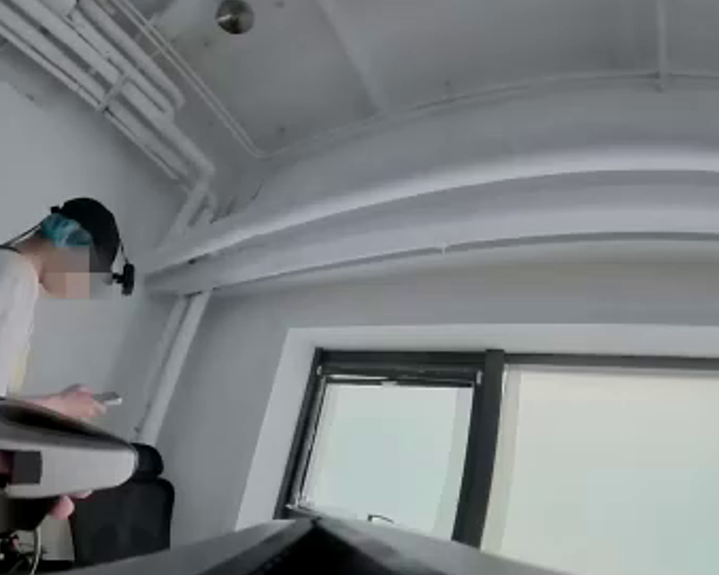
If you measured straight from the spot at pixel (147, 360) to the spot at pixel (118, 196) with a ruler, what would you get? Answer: Around 1.105m.
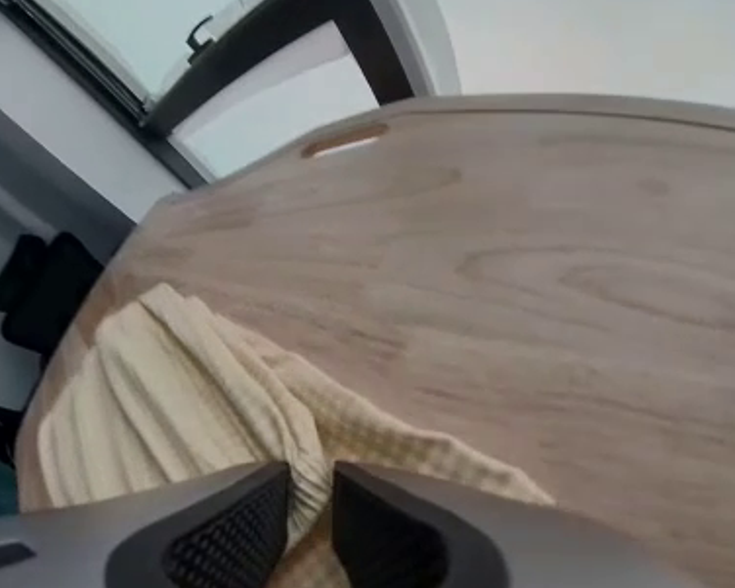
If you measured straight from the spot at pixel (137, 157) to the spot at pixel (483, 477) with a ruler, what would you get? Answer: Around 1.280m.
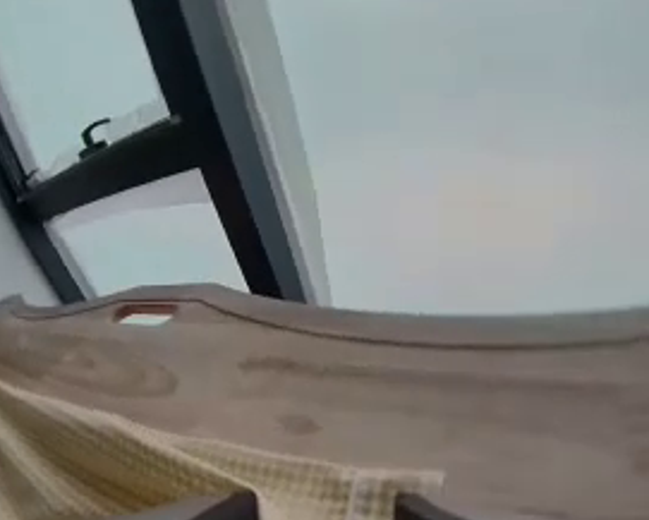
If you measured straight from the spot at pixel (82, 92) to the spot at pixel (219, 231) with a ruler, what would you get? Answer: Around 0.510m.
